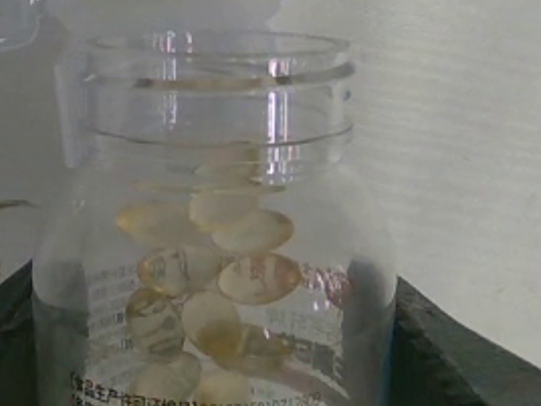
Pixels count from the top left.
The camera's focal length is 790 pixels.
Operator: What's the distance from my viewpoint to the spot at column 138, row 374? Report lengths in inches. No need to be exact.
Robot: approx. 4 in
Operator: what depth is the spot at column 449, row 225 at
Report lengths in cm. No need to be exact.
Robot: approx. 19 cm
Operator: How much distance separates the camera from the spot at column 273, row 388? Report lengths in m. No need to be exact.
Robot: approx. 0.09 m
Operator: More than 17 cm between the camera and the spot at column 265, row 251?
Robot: no
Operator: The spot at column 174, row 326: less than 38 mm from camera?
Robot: no
